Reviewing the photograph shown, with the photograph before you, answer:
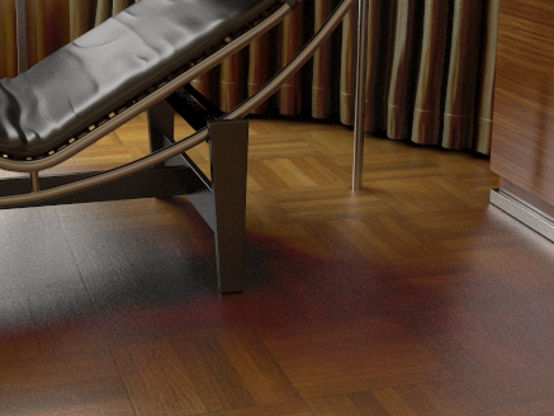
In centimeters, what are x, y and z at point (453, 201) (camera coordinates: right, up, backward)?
(43, 2, -274)

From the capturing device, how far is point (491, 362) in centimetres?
192

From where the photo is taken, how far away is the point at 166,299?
2143 mm

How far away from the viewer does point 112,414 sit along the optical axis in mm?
1731

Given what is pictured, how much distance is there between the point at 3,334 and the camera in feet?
6.52

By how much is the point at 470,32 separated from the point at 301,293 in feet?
3.79

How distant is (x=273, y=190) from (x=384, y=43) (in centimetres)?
70

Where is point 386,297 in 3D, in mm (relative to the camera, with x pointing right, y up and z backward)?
(209, -170, -2172)

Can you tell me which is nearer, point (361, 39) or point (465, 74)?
point (361, 39)

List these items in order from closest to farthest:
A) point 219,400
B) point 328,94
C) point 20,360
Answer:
point 219,400
point 20,360
point 328,94

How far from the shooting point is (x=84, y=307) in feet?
6.90

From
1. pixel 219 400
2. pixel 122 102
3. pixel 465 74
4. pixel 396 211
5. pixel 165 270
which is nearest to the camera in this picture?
pixel 219 400

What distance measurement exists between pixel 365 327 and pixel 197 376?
35 centimetres

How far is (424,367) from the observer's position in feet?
6.22

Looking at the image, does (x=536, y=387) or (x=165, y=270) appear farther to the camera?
(x=165, y=270)

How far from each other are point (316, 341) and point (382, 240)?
0.54 metres

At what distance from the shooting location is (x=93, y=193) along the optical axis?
2.36 meters

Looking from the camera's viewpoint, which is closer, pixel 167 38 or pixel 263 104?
pixel 167 38

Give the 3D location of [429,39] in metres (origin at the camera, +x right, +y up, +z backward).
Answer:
(0.42, 0.47, -3.07)

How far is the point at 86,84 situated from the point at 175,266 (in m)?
0.42

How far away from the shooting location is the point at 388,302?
215 centimetres

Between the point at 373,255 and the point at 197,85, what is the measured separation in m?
1.27

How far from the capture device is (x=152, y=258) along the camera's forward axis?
7.70 ft
